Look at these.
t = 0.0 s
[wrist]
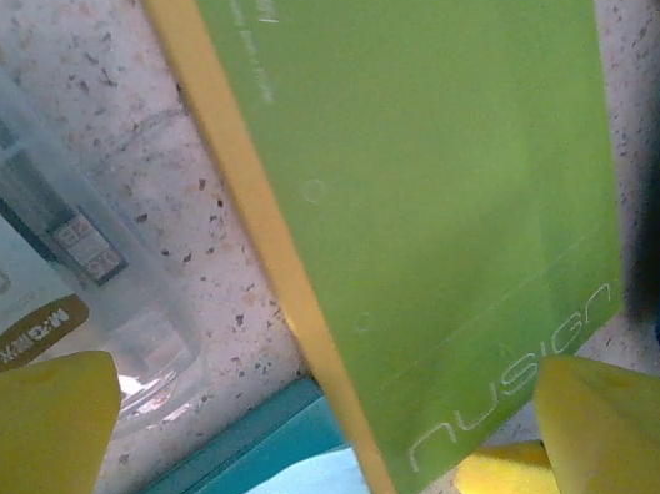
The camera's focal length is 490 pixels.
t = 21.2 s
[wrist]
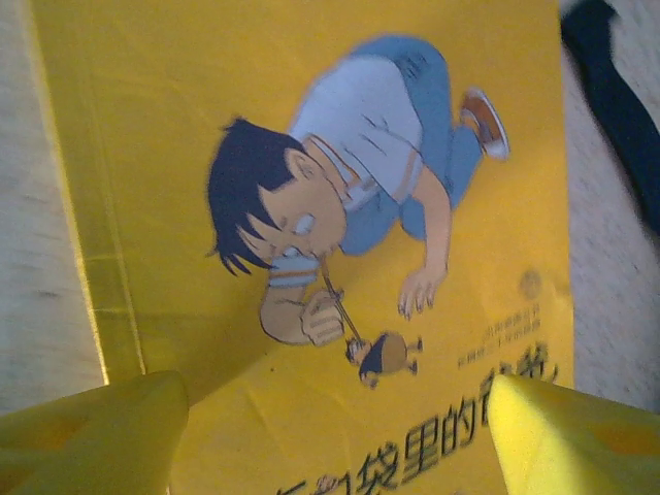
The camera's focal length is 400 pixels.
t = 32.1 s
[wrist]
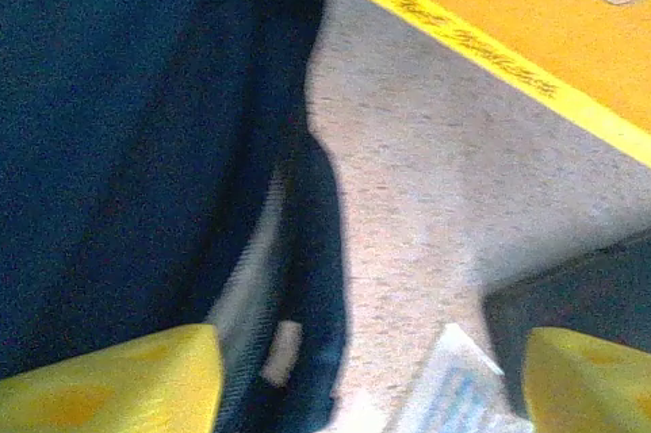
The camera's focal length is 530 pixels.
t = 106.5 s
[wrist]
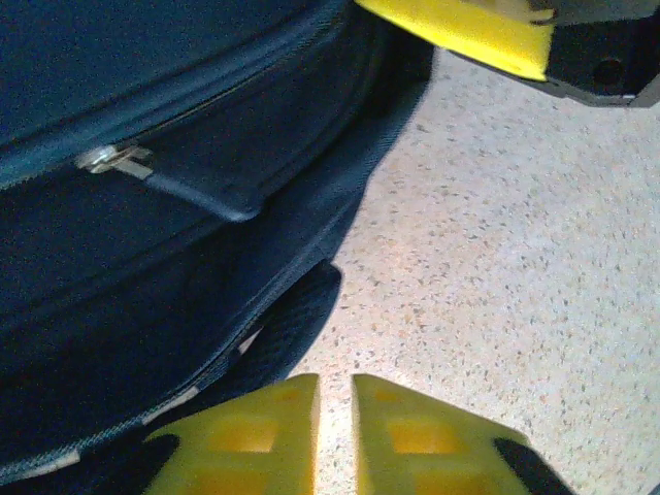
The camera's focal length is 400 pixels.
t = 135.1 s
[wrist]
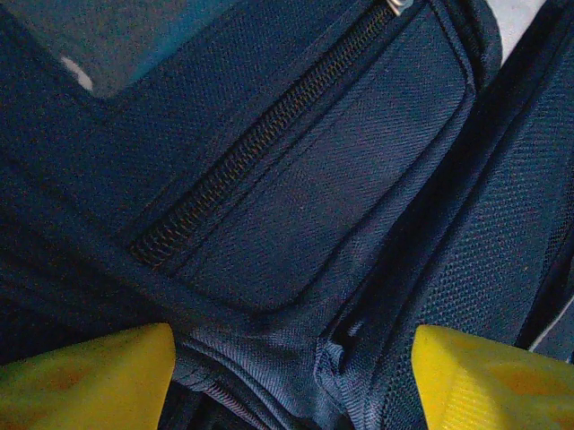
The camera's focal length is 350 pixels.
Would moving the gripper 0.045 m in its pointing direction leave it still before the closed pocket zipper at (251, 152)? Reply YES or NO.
NO.
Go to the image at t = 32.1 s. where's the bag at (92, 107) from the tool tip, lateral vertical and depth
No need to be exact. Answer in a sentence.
The gripper-frame move from the fingertips to the bag at (92, 107) is 0.08 m left, 0.02 m up and 0.07 m forward.
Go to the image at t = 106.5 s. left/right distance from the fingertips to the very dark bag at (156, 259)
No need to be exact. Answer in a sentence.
The lateral shift required before the jaws line up with the very dark bag at (156, 259) is 0.05 m left.
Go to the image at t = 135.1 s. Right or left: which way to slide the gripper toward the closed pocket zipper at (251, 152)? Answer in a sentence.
To bring the tool in line with the closed pocket zipper at (251, 152), nudge it left.
